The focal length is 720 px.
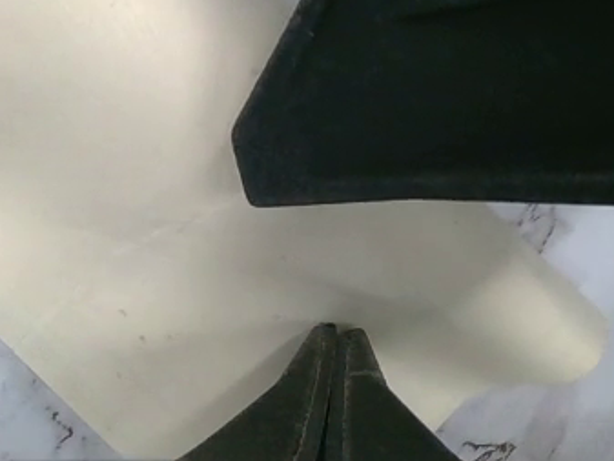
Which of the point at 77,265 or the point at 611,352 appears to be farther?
the point at 611,352

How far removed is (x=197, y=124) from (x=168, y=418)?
59 mm

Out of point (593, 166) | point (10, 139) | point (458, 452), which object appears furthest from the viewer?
point (458, 452)

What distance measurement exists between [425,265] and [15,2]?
92mm

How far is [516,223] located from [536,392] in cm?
4.1

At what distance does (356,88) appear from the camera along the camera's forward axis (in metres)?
0.093

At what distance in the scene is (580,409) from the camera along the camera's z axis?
0.167 m

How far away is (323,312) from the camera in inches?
5.90

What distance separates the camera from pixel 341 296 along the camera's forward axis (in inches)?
5.88

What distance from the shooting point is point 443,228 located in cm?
15.2

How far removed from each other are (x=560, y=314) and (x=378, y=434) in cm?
8.6

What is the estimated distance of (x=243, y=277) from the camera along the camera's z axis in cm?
14.5

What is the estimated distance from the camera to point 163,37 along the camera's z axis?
138 mm

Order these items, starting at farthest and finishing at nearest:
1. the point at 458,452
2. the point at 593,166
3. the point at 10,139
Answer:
the point at 458,452
the point at 10,139
the point at 593,166

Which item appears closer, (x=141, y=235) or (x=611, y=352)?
(x=141, y=235)

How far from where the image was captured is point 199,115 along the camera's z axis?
0.458ft

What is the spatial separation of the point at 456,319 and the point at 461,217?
22 millimetres

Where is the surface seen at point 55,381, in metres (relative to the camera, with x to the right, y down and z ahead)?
(-0.049, 0.030, 0.142)

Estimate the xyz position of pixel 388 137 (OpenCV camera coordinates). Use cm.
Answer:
(1.1, -1.2, 9.4)

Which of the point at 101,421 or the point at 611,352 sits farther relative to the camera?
the point at 611,352

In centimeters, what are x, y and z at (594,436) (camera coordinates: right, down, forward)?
(7.1, 5.1, 16.8)

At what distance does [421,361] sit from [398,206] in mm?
35

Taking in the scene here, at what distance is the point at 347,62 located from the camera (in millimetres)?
93
